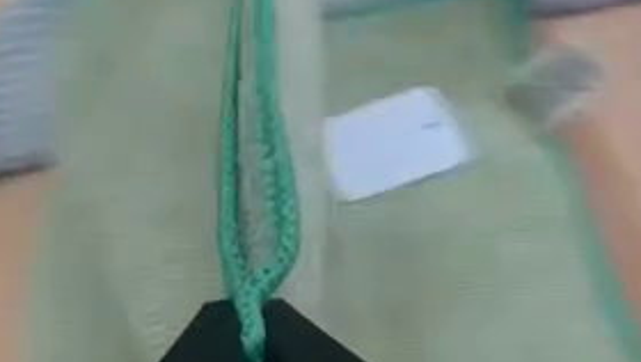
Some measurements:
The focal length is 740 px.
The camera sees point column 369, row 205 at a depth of 27.0 centimetres.
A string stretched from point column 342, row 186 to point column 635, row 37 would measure 13.2 centimetres.
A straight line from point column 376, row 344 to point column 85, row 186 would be 11.8 centimetres long.
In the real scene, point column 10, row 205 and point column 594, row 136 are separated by 21.4 centimetres, point to point.
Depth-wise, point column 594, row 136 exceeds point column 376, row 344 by 4.6 centimetres.
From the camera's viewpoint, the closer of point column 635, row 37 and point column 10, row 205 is point column 10, row 205.
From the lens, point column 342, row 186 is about 27.2 centimetres away.
